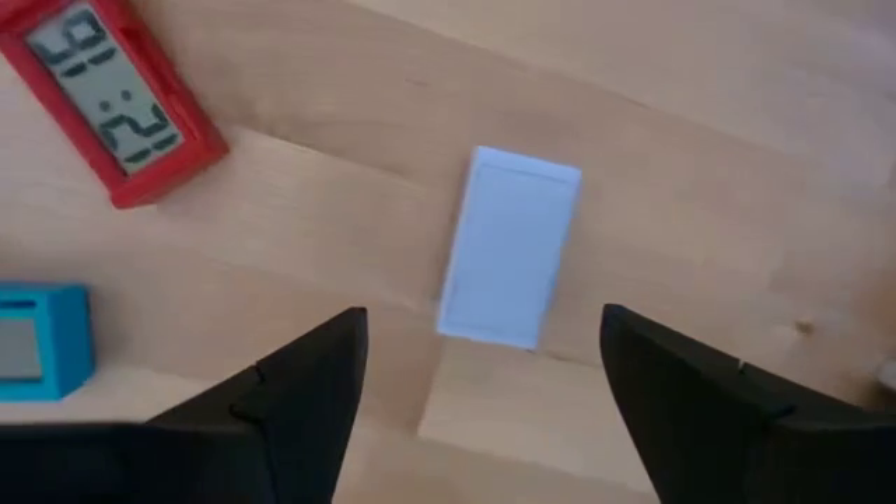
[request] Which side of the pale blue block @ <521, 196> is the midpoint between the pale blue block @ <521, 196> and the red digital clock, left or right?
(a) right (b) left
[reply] b
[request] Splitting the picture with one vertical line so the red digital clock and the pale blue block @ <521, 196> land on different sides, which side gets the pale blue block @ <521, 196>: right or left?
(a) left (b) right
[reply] b
